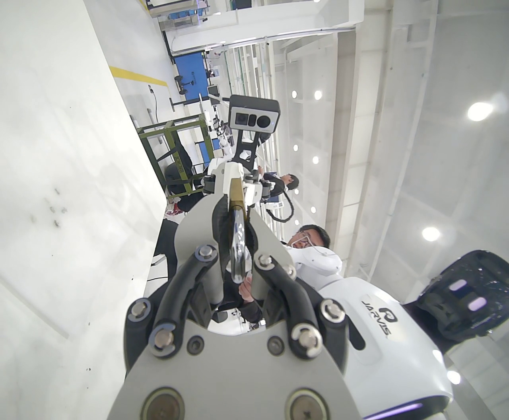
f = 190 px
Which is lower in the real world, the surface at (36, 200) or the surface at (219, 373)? It's the surface at (36, 200).
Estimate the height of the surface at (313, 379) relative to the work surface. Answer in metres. It's 0.244 m up.
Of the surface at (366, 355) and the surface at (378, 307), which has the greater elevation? The surface at (378, 307) is higher.
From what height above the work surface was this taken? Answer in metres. The camera is at 0.233 m.
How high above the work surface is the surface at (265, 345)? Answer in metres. Its height is 0.233 m.
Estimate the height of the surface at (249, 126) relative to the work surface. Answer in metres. Its height is 0.278 m.
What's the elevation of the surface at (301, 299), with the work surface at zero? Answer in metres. Its height is 0.250 m.
